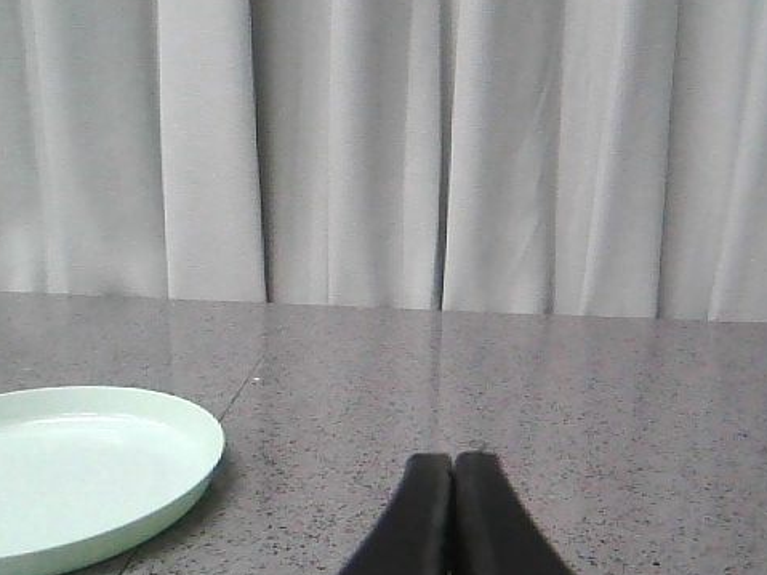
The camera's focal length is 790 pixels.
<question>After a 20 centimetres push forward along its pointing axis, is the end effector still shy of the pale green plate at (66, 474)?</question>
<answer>yep</answer>
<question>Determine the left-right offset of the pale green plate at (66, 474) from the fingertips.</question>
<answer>19.8 centimetres left, roughly.</answer>
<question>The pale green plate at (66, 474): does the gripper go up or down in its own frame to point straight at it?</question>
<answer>Go down.</answer>
